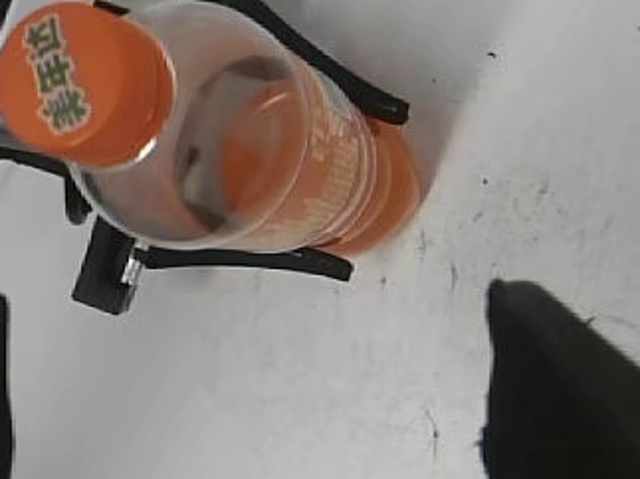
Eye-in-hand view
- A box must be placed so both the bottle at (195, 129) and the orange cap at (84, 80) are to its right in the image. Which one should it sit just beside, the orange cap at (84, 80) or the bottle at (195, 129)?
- the orange cap
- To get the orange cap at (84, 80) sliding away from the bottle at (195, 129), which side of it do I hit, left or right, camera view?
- right
